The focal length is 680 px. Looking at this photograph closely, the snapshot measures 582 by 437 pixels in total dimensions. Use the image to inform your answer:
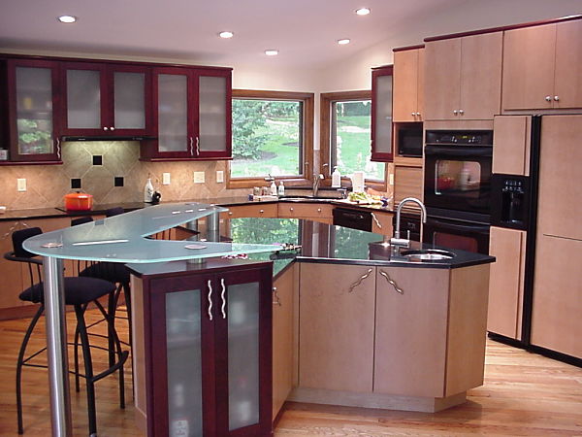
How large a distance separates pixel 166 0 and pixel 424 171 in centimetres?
246

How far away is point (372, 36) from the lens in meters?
6.71

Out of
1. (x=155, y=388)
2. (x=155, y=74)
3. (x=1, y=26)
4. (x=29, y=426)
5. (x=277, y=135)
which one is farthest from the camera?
(x=277, y=135)

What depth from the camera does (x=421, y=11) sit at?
613 cm

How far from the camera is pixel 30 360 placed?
476 centimetres

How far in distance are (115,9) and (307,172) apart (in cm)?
338

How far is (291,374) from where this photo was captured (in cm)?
394

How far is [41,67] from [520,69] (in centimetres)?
394

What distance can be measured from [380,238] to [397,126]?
2.12m

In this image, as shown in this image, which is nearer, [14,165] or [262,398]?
[262,398]

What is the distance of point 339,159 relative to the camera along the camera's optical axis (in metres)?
7.87

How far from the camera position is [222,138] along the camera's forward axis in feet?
22.9

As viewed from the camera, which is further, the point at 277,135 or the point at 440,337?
the point at 277,135

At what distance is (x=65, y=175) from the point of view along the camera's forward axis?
21.1ft

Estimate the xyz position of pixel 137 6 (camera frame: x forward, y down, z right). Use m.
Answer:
(5.13, -1.59, -1.16)

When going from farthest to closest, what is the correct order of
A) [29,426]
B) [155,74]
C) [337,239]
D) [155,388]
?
[155,74] > [337,239] > [29,426] > [155,388]

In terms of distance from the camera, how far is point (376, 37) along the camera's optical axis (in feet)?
22.2

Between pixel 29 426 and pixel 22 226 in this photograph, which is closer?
pixel 29 426

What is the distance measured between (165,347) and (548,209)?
2985mm

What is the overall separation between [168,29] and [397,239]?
2892 mm

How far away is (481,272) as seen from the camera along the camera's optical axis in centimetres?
388

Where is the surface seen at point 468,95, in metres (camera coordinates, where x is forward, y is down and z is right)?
(5.25, -0.94, 1.37)

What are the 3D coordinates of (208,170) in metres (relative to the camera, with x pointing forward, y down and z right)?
(7.25, -0.51, -0.88)
